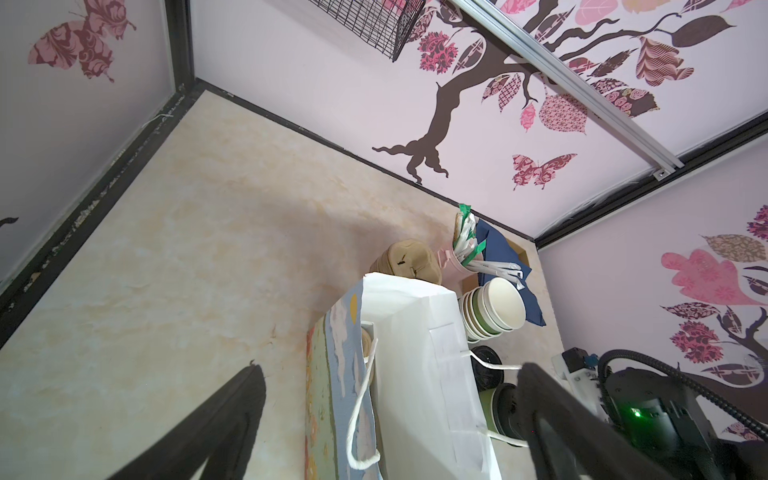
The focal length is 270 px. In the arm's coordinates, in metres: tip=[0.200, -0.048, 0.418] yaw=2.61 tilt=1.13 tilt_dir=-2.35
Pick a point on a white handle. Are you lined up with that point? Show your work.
White handle: pixel (358, 464)
Going straight down, the gripper lands at: (260, 417)
Error right in the picture ≈ 0.054 m
Error up in the picture ≈ -0.035 m
Picture right, in the arm's axes = (cos(yaw), sin(yaw)) = (cos(2.61), sin(2.61)) = (-0.862, 0.507)
Picture up, in the arm's axes = (-sin(yaw), cos(yaw)) = (-0.507, -0.862)
Move = error right · picture right + error up · picture up = 0.054 · (-0.862, 0.507) + (-0.035) · (-0.507, -0.862) = (-0.029, 0.058) m
Goal = tip + move = (0.200, -0.048) + (-0.029, 0.058) = (0.171, 0.010) m
Length of the move = √((-0.029)² + 0.058²) = 0.065 m
Lined up (within 0.02 m)? 0.065 ≥ 0.02, so no
